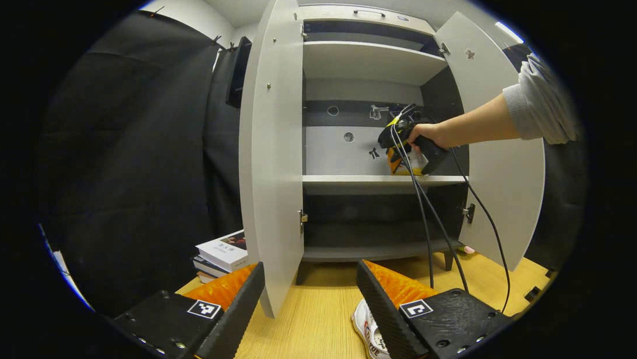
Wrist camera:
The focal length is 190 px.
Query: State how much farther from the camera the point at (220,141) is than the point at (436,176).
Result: 514 millimeters
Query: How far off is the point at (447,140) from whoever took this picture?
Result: 300 millimeters
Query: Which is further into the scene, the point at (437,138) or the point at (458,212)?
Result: the point at (458,212)
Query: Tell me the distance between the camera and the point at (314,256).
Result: 424 millimeters
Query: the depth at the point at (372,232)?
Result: 578 millimeters
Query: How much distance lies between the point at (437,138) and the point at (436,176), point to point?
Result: 154 millimeters
